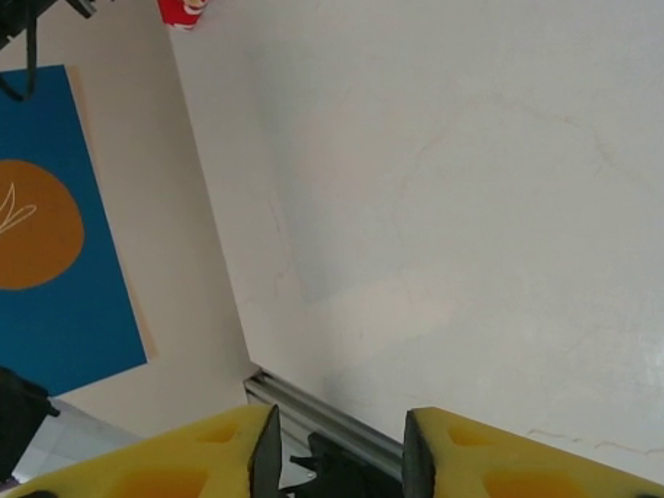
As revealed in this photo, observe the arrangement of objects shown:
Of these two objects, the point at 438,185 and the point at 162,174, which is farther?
the point at 162,174

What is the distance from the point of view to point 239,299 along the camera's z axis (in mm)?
785

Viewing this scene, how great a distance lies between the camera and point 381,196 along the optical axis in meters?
0.427

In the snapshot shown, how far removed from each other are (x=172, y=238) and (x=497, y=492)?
2.527ft

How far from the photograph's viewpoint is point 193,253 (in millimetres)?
816

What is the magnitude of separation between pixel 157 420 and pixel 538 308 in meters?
0.624

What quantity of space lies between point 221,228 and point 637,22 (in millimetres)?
604

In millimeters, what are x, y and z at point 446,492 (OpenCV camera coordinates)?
(13, 27, 65)

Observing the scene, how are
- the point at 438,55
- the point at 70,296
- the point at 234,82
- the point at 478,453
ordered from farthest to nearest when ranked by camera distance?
1. the point at 70,296
2. the point at 234,82
3. the point at 438,55
4. the point at 478,453

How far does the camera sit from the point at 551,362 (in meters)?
0.328

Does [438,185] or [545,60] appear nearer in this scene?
[545,60]

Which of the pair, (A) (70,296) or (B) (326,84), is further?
(A) (70,296)

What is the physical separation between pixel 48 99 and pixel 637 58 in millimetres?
700

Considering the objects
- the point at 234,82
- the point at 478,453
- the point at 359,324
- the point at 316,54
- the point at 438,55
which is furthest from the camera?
the point at 234,82

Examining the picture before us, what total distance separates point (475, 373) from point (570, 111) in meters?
0.192

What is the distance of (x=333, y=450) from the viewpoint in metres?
0.625

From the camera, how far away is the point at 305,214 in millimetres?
540

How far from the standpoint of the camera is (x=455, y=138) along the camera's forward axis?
0.343 m

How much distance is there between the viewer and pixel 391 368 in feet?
1.593

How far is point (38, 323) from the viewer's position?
718 millimetres

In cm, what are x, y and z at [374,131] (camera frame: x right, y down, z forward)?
(3.1, -8.6, 41.1)

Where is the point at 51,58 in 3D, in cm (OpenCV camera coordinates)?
(-36.1, -24.5, 72.2)

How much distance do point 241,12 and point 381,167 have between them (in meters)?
0.245
